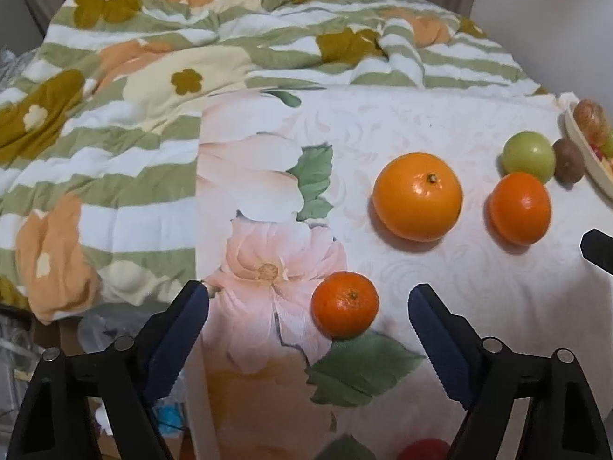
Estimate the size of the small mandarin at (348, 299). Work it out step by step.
Real size: about 3.8 cm
Edge pixels: (320, 332), (368, 278)
Apparent size = sqrt((368 - 320)^2 + (332 - 278)^2) = 72 px
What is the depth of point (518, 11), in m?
0.748
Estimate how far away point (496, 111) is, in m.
0.281
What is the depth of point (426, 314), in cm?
9.1
